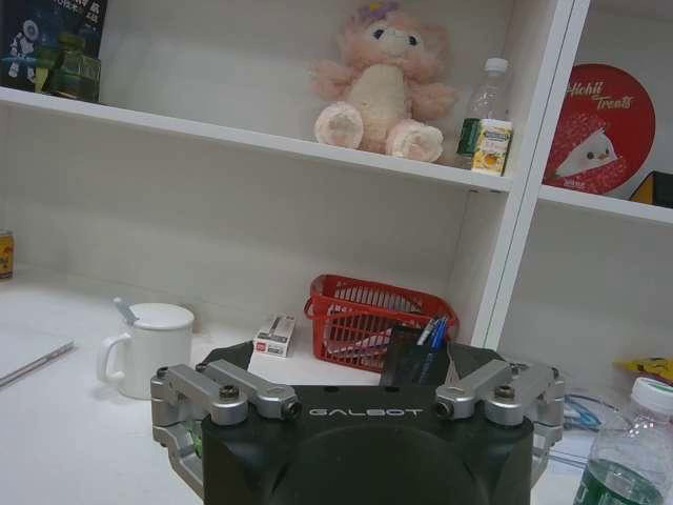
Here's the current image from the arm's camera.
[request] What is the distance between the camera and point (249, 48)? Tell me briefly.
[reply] Close to 79 cm.
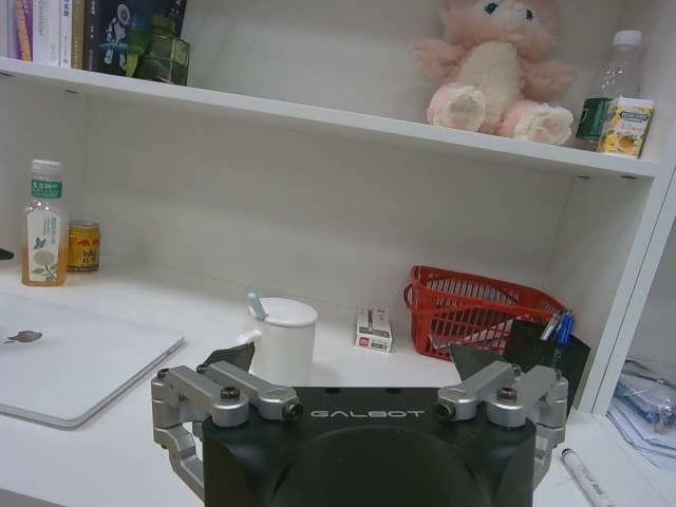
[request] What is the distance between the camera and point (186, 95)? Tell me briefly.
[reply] Close to 57 cm.
